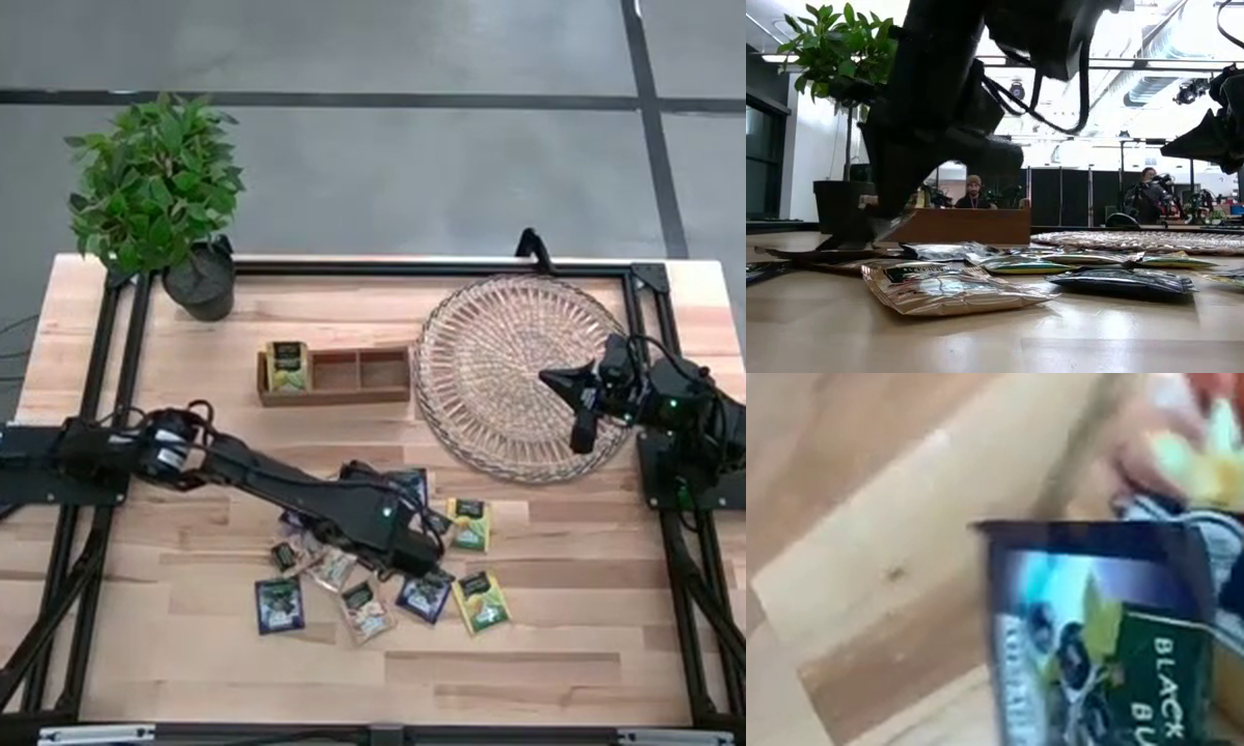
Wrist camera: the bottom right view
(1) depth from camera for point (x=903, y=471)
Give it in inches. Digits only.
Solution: 6.8
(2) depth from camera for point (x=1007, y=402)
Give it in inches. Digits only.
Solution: 6.2
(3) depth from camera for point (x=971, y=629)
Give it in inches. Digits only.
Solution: 6.7
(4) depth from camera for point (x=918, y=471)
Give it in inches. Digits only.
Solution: 6.7
